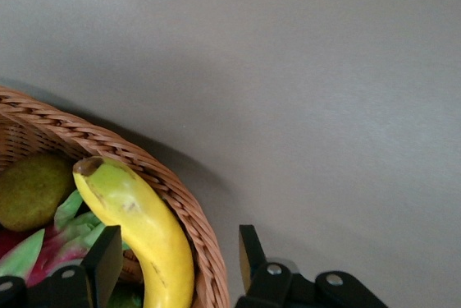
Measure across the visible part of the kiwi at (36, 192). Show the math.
True size ≈ 5.5 cm
Endpoints: (14, 163), (53, 216)
Apparent size = sqrt((53 - 14)^2 + (216 - 163)^2) = 66 px
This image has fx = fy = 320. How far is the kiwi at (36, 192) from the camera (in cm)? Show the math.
Depth = focal length * true size / apparent size = 320 * 5.5 / 66 = 26.7 cm
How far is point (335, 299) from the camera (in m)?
0.095
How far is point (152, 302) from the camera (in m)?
0.230
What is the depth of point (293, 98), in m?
0.262
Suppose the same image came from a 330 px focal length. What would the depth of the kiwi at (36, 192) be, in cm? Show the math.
Depth = focal length * true size / apparent size = 330 * 5.5 / 66 = 27.5 cm
